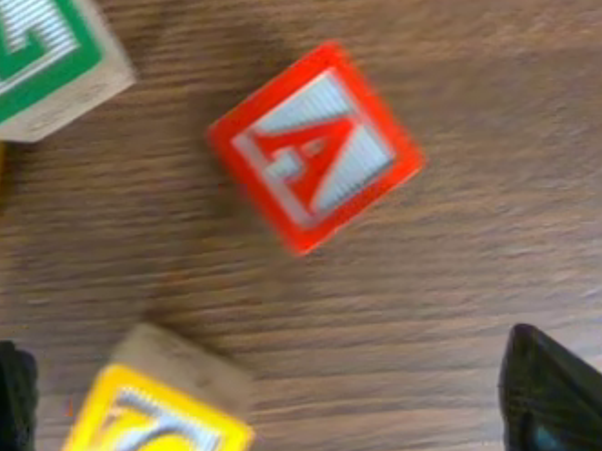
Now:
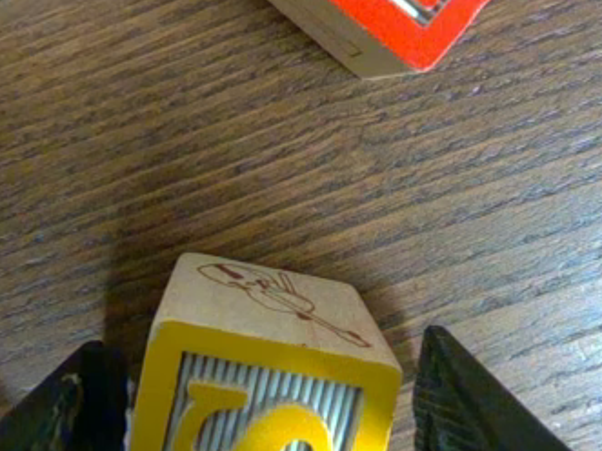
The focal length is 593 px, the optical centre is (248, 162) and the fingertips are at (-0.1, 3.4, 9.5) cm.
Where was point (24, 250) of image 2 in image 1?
[34, 292]
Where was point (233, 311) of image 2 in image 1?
[159, 370]
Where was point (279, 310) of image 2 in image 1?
[187, 376]
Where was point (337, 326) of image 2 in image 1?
[222, 396]
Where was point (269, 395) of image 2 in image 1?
[165, 427]
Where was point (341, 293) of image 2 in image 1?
[235, 376]
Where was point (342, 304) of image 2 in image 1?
[232, 384]
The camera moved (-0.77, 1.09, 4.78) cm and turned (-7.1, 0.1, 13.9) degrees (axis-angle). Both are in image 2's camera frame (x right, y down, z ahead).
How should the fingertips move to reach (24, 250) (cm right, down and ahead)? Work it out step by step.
In image 1: (34, 292)
Lens distortion: small
Without the rotation = (34, 292) rotated by (7.1, -0.1, -13.9) degrees = (66, 264)
Parallax in x = 66 - 24 = 42 px
Pixels from centre = 66 - 248 = -182 px
Depth = (focal length * move right - pixels from centre * move ahead) / parallax = (593 * (-0.77) - (-182) * 4.78) / 42 = (-456.61 - (-869.96)) / 42 = 413.35 / 42 = 9.8 cm
Right of the camera = (x - centre x) * depth / focal length = (24 - 248) * 9.8 / 593 = -3.7 cm
Down from the camera = (y - centre y) * depth / focal length = (250 - 162) * 9.8 / 593 = 1.5 cm
Offset = (right, down, depth) - fingertips = (-3.7, 1.5, 9.8) - (-0.1, 3.4, 9.5) = (-3.6, -1.9, 0.3) cm
Between the fingers? maybe
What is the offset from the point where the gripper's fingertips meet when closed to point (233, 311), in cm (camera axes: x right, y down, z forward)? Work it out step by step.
In image 1: (159, 370)
Lens distortion: small
Without the rotation = (159, 370) rotated by (7.1, -0.1, -13.9) degrees = (203, 306)
Parallax in x = 203 - 233 = -30 px
Pixels from centre = 203 - 248 = -45 px
Depth = (focal length * move right - pixels from centre * move ahead) / parallax = (593 * (-0.77) - (-45) * 4.78) / (-30) = (-456.61 - (-215.1)) / (-30) = -241.51 / (-30) = 8.1 cm
Right of the camera = (x - centre x) * depth / focal length = (233 - 248) * 8.1 / 593 = -0.2 cm
Down from the camera = (y - centre y) * depth / focal length = (311 - 162) * 8.1 / 593 = 2.0 cm
Offset = (right, down, depth) - fingertips = (-0.2, 2.0, 8.1) - (-0.1, 3.4, 9.5) = (-0.1, -1.4, -1.4) cm
Between the fingers? no
